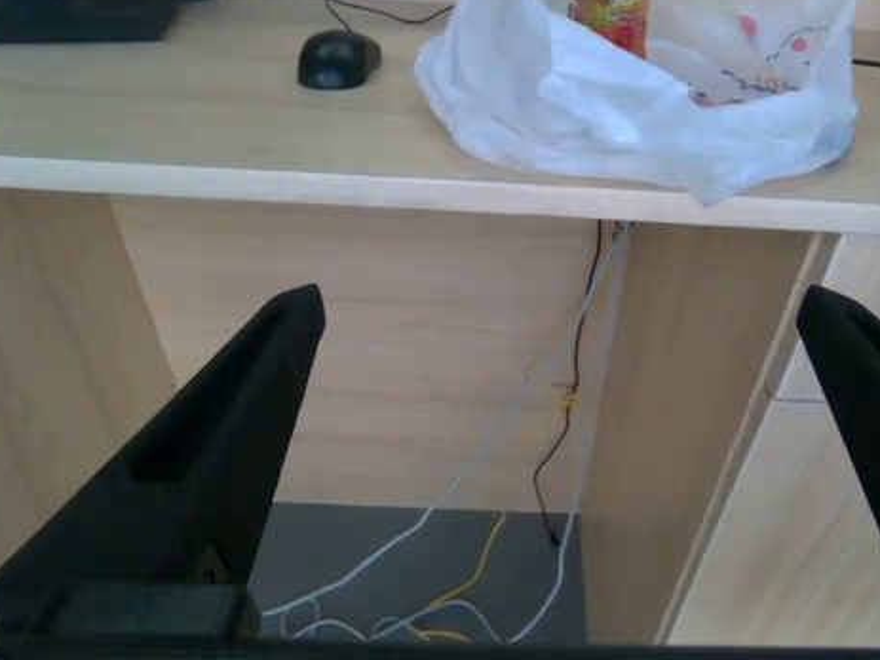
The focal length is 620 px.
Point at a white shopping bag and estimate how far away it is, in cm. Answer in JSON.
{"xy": [755, 77], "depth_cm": 50.2}
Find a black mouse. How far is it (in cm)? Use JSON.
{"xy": [341, 54], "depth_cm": 46.9}
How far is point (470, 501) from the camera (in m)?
1.28
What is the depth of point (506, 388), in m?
1.09
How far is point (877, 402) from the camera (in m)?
0.10
